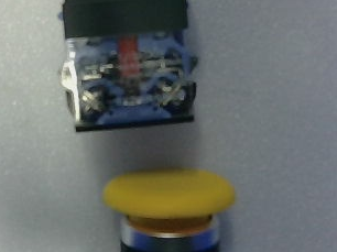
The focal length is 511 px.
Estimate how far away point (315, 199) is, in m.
0.170
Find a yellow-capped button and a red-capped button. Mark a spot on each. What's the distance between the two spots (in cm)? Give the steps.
Yellow-capped button: pixel (168, 195), depth ≈ 14.5 cm
Red-capped button: pixel (127, 51), depth ≈ 13.3 cm
Offset in the image plane ≈ 4.1 cm
Depth offset = 14.5 − 13.3 = 1.2 cm
Distance = √(offset in the image plane² + depth offset²) = √(4.1² + 1.2²) = 4.3 cm
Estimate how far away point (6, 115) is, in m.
0.165
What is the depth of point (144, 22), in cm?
13.2
